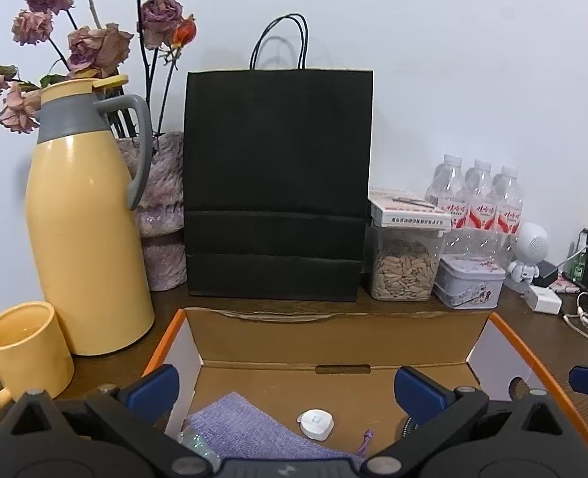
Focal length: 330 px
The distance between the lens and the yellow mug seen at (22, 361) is 22 cm.
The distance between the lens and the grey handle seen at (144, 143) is 30 cm.
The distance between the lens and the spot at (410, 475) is 5 cm.
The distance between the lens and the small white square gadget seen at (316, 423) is 24 cm.
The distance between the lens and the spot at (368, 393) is 29 cm.
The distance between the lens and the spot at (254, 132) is 42 cm.
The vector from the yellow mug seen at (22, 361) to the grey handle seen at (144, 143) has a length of 25 cm.
